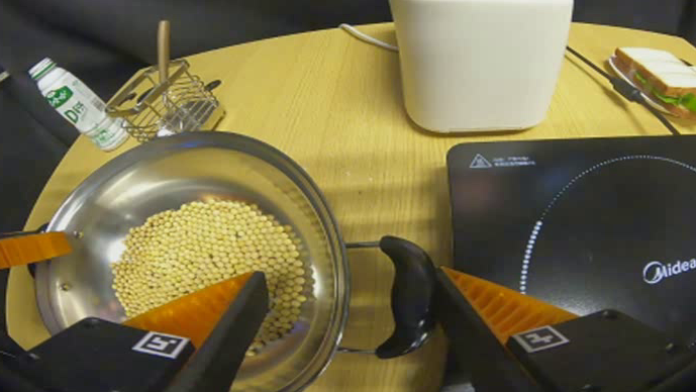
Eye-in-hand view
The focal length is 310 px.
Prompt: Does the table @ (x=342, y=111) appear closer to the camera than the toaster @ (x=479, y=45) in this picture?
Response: No

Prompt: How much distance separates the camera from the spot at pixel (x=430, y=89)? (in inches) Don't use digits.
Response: Eight inches

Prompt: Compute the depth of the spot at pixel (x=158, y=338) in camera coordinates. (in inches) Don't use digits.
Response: Three inches

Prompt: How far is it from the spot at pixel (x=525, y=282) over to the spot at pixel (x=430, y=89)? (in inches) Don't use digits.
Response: Seven inches

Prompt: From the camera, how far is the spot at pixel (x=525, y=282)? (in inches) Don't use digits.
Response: Five inches

